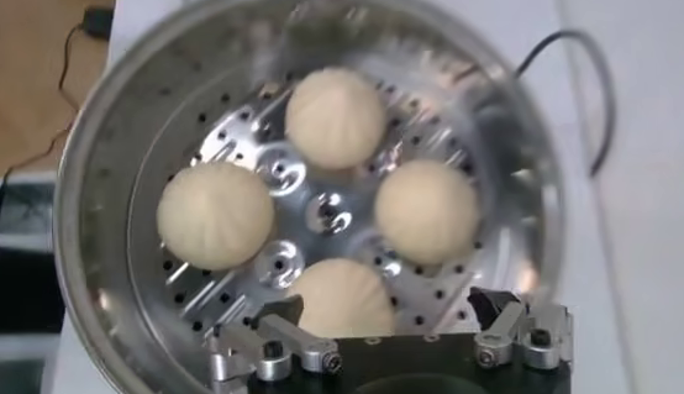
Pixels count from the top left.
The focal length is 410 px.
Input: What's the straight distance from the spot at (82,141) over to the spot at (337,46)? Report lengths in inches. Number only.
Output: 7.6
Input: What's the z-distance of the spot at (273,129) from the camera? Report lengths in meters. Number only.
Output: 0.328
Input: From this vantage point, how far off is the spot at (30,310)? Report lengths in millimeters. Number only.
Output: 794
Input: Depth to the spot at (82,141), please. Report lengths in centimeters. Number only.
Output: 24.5
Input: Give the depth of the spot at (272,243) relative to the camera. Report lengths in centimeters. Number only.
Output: 30.2
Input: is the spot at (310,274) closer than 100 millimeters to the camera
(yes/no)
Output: No.
